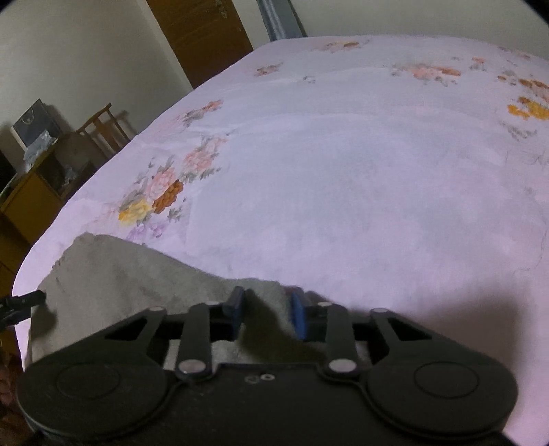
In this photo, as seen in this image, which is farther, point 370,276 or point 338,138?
point 338,138

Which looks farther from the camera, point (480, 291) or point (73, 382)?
point (480, 291)

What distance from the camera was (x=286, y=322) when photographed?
0.437ft

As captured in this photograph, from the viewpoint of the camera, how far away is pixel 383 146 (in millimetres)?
237

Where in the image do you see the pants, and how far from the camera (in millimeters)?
(120, 274), 201 millimeters

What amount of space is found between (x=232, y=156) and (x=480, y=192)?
0.299 meters

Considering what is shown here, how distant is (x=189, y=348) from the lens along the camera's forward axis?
6.4 centimetres

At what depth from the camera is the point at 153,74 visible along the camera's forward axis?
1.753m

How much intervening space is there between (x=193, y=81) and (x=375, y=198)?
7.684ft

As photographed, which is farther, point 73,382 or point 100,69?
point 100,69

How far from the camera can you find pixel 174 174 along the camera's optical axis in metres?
0.381

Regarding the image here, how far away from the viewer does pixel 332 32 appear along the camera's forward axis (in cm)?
109.1

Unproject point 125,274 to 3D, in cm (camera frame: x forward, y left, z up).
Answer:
(20.0, 12.8, -3.4)

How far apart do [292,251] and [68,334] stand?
22.9 centimetres

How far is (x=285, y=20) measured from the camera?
3.490 ft

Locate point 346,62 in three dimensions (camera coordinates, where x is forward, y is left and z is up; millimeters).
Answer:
(481, -178, 407)

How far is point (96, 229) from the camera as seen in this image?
369 mm

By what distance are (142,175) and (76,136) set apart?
1.671 metres
